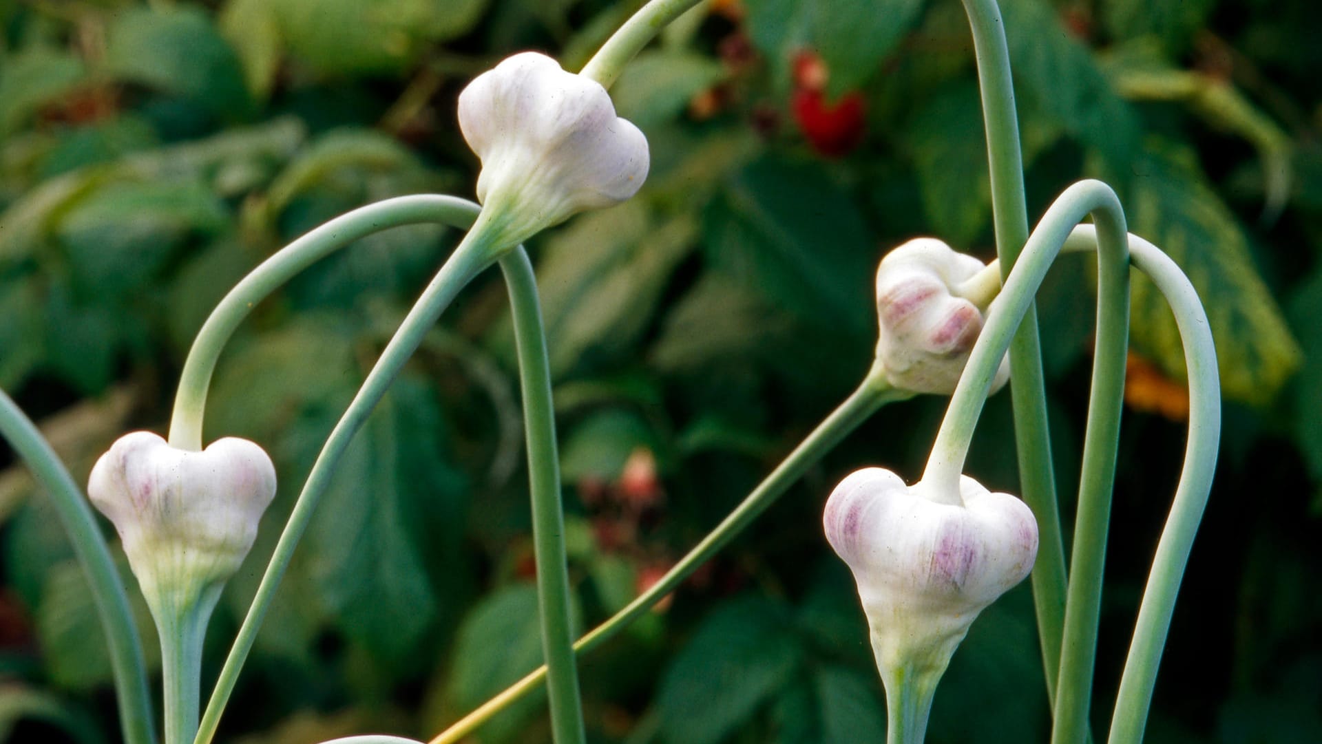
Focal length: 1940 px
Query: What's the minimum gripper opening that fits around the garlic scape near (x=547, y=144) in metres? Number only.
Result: 0.034
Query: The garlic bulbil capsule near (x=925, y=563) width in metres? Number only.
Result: 0.038
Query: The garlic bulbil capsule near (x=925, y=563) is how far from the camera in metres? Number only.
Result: 0.315
